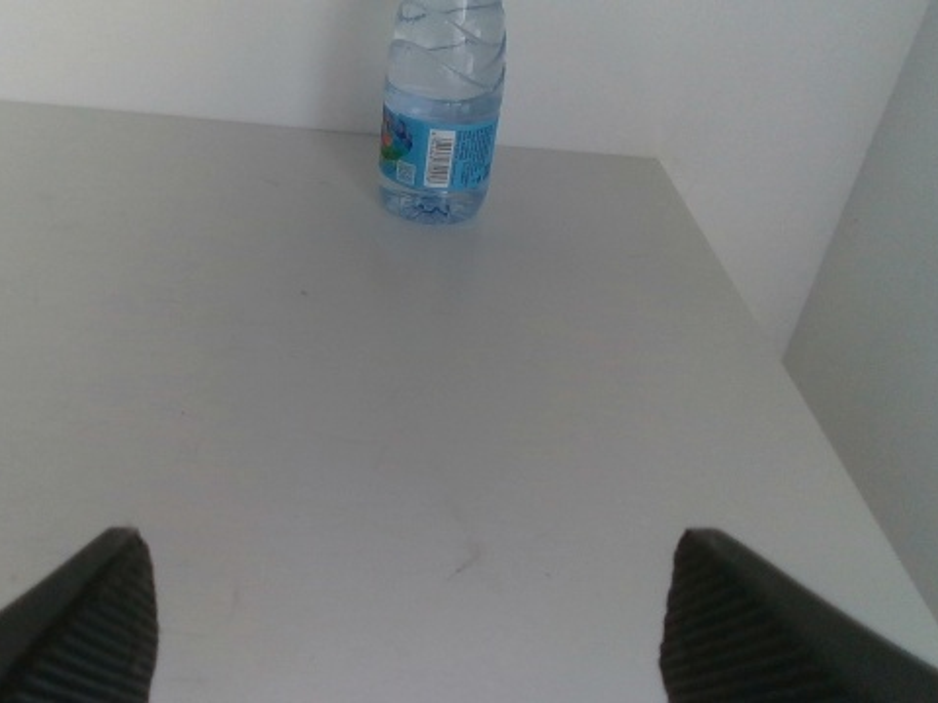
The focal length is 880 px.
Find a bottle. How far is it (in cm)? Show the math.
Pixel: (444, 71)
Edges: (386, 105), (497, 114)
Apparent size = √((497 − 386)² + (114 − 105)²) = 111 px
True size ≈ 6.2 cm
Distance from the camera = focal length × true size ÷ apparent size = 880 × 6.2 ÷ 111 = 49.2 cm
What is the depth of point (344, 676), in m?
0.275
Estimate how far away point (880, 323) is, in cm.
61.1
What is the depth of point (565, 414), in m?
0.392
